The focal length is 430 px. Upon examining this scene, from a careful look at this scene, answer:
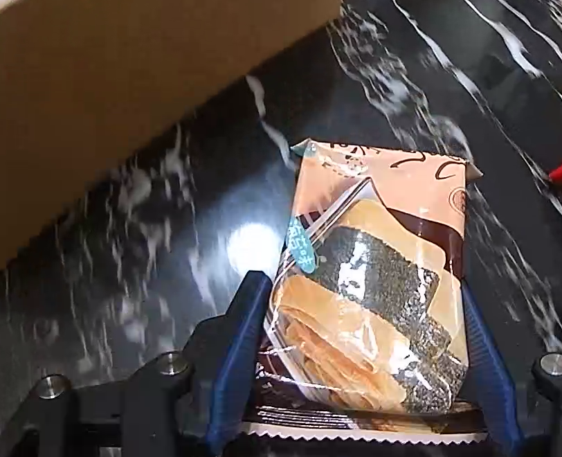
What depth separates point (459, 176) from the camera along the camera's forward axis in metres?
0.13

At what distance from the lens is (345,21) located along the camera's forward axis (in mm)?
212

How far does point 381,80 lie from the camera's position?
0.19 meters

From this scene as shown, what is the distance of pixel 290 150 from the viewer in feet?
0.55

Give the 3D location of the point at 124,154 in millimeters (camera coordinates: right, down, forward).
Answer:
(-64, -27, 161)

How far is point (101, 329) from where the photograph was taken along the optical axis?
13.3 centimetres

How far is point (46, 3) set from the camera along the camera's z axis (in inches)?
3.57

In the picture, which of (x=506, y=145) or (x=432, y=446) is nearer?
(x=432, y=446)

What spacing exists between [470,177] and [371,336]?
0.288ft

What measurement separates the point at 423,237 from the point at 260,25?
0.380 ft

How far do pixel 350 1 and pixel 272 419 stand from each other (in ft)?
0.73

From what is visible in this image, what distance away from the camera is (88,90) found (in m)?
0.12

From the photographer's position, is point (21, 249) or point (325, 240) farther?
point (21, 249)

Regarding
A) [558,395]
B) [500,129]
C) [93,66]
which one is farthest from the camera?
[500,129]

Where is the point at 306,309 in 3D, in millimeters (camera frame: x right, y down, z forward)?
(6, 21, 110)

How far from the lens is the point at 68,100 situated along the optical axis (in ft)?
0.40

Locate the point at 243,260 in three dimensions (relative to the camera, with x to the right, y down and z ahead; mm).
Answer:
(-13, 11, 144)

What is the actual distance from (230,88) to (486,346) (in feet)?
0.50

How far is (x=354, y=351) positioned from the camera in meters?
0.10

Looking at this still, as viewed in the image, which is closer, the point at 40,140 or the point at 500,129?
the point at 40,140

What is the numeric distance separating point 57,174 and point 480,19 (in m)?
0.24

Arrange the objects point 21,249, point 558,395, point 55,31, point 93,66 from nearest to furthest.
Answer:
point 558,395 → point 55,31 → point 93,66 → point 21,249

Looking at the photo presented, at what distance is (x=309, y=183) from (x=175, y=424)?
83 mm
